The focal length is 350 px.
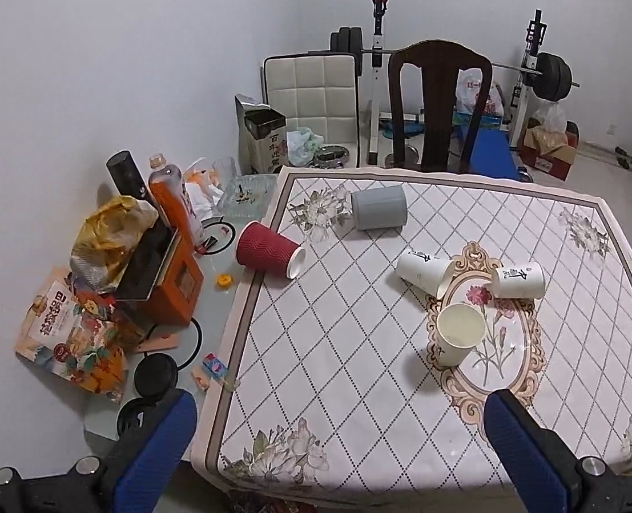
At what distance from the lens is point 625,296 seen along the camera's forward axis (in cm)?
54.8

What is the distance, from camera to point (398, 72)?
3.930 feet

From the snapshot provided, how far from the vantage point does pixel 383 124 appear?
8.039 ft

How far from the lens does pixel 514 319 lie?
1.812ft

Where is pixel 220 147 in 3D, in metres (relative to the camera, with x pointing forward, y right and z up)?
(1.126, -0.327, 0.374)

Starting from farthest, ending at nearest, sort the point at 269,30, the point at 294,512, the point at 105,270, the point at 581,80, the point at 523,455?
the point at 581,80 → the point at 269,30 → the point at 294,512 → the point at 105,270 → the point at 523,455

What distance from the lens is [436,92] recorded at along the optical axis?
1247 millimetres

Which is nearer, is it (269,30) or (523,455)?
(523,455)

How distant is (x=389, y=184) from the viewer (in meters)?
0.834

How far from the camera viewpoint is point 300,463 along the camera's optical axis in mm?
436

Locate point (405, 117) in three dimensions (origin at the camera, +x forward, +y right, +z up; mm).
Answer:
(2394, 643, 1041)

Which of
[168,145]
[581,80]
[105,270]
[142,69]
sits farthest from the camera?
[581,80]

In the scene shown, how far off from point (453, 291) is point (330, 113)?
1150 millimetres

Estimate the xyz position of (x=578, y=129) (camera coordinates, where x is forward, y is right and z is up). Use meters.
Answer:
(2.002, 1.962, 1.038)

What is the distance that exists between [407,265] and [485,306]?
0.166 metres

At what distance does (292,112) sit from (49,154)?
1.209 meters

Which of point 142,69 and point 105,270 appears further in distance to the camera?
point 142,69

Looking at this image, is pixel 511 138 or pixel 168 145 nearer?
pixel 168 145

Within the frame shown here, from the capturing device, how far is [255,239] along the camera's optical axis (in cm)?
63.4

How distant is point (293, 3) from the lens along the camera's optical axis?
1777 mm

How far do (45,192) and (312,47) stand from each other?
86.89 inches

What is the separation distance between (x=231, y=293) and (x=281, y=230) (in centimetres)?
18.0

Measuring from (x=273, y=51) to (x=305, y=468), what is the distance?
174.8 centimetres
